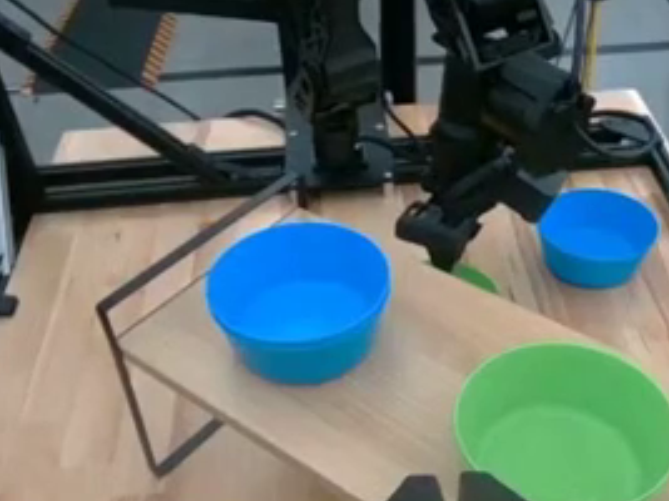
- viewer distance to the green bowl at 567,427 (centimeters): 47.5
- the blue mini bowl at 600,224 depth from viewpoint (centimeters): 83.5
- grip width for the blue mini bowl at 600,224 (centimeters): 10.9
